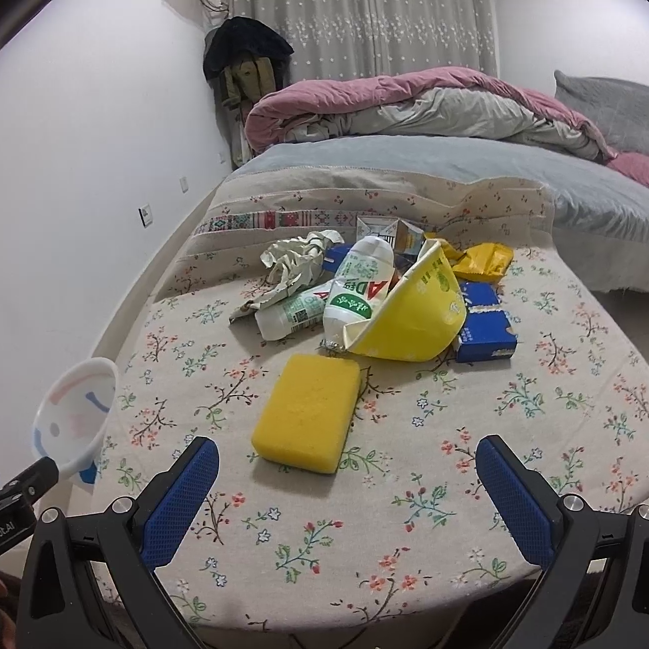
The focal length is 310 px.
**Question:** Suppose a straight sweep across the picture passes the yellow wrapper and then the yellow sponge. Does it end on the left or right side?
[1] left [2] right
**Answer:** 1

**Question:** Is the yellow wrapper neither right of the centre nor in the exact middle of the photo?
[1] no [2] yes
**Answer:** 1

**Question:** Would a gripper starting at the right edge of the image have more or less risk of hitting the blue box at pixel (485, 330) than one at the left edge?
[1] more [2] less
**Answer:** 1

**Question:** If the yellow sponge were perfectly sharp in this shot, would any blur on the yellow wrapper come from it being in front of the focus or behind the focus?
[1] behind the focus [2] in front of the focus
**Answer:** 1

